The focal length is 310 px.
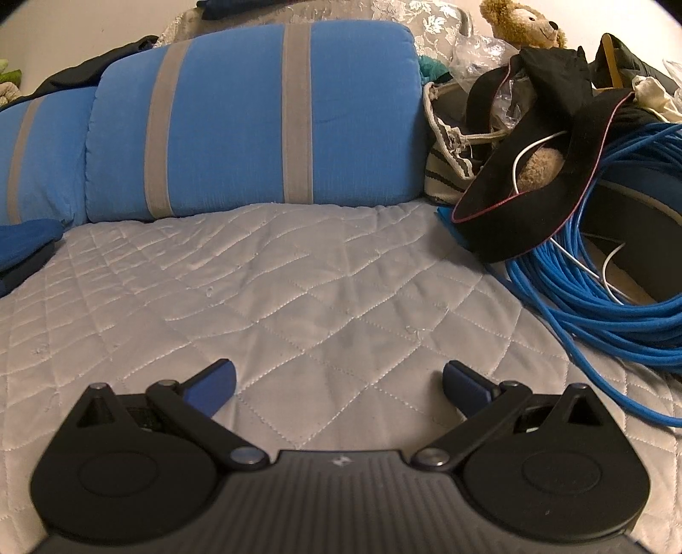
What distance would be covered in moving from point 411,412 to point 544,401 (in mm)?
65

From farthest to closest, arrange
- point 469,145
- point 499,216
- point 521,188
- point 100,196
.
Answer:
point 100,196 > point 469,145 > point 521,188 > point 499,216

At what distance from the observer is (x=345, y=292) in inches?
8.85

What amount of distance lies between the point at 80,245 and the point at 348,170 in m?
0.420

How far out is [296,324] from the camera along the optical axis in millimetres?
190

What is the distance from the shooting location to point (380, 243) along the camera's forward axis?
0.313 meters

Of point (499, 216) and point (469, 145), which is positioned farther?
point (469, 145)

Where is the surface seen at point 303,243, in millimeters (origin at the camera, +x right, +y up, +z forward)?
(-33, 41, 295)

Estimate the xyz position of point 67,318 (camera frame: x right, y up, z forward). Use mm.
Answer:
(-232, -26, 197)

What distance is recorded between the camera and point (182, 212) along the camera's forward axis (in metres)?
0.434

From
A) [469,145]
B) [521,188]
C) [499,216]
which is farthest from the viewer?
[469,145]

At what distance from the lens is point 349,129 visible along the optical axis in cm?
40.7

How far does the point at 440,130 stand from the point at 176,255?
0.365 metres

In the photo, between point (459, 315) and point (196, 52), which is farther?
point (196, 52)

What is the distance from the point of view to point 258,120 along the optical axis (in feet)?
1.297

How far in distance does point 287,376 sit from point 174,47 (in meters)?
0.576

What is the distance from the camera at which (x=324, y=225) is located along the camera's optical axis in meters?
0.334

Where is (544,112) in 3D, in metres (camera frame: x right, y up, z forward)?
(0.269, 0.229, 0.302)

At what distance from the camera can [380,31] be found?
0.385m

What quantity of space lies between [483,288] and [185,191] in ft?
1.358

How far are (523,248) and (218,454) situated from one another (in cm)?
26.1

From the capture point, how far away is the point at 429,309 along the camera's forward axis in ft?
0.675

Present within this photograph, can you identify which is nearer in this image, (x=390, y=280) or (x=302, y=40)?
(x=390, y=280)
